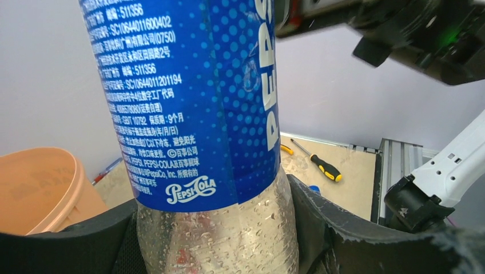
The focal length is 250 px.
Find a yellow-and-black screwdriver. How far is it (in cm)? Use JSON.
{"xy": [329, 169], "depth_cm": 61.3}
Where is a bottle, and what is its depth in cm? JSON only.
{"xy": [184, 51], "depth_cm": 6.1}
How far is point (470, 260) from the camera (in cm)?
3.3
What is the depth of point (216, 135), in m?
0.069
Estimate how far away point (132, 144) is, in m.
0.073
